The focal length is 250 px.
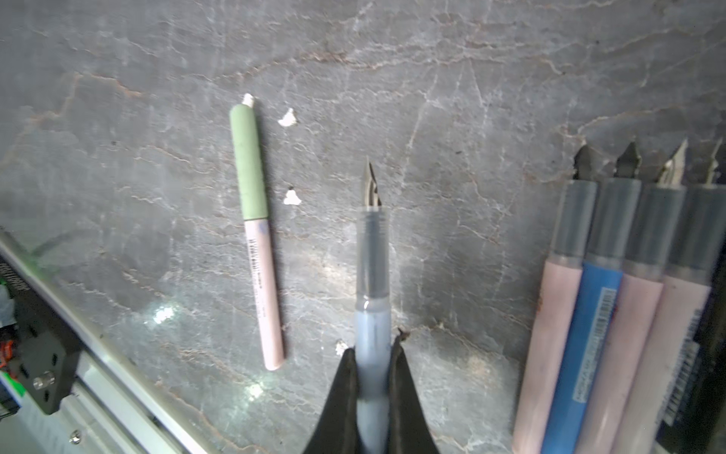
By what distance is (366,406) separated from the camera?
0.228 ft

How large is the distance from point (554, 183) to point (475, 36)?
68mm

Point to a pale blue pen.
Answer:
[373,275]

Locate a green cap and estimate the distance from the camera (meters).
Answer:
[248, 161], 0.139 meters

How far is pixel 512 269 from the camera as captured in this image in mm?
112

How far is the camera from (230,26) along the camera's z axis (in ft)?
0.495

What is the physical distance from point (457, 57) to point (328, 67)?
6.3 centimetres

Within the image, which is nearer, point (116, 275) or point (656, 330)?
point (656, 330)

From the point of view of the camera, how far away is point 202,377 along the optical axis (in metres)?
0.173

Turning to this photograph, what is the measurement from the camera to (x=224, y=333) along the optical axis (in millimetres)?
165

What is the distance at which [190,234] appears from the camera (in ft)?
0.557

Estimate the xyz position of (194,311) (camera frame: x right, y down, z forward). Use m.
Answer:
(-0.119, 0.059, 0.172)

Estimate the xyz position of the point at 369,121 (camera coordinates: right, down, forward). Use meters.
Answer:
(-0.001, -0.045, 0.128)

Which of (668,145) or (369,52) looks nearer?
(668,145)

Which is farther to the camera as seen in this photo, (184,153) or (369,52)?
(184,153)

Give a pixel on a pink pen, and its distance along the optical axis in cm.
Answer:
[263,290], 14.0 cm

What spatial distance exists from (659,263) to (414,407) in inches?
3.80

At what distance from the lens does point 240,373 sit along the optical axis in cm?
16.2

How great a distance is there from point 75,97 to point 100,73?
1.34 inches

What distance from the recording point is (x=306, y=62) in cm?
13.7
